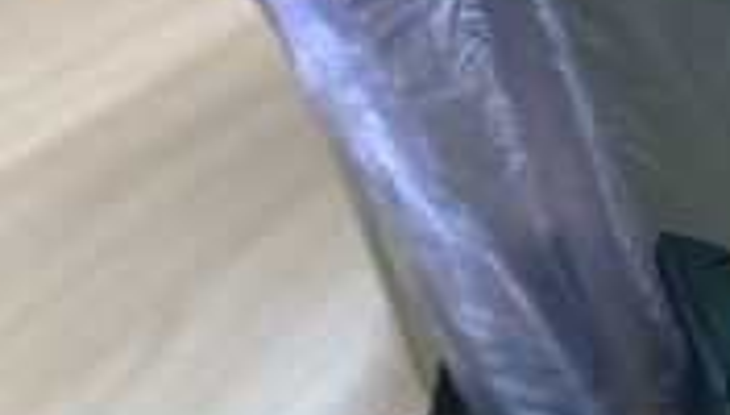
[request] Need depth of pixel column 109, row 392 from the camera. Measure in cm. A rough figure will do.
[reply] 25 centimeters
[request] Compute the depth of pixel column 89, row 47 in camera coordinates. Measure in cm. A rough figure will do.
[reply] 39 centimeters
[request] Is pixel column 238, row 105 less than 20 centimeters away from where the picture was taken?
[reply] No
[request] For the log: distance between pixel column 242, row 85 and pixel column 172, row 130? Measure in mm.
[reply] 33 millimeters
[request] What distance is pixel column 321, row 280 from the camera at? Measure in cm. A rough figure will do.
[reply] 27 centimeters
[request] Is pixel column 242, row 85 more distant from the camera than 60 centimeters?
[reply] No
